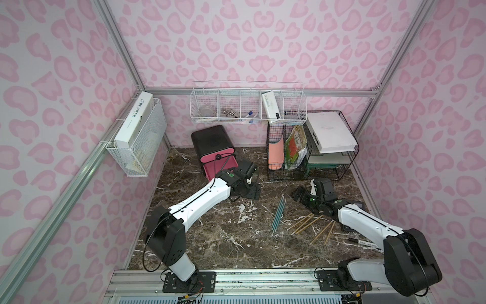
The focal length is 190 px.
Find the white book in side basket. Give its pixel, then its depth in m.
(131, 128), 0.694 m
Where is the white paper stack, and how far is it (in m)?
(332, 134), 0.937 m
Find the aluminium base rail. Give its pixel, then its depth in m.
(150, 283), 0.763 m
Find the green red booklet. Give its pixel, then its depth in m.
(296, 145), 1.034 m
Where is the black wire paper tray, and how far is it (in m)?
(342, 160), 0.923 m
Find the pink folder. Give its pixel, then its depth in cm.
(276, 151), 119.6 cm
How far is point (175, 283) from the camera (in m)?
0.746
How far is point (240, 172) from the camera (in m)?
0.659
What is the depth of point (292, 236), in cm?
86.4
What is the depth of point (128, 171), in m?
0.787
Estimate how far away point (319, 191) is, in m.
0.719
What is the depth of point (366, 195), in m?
1.018
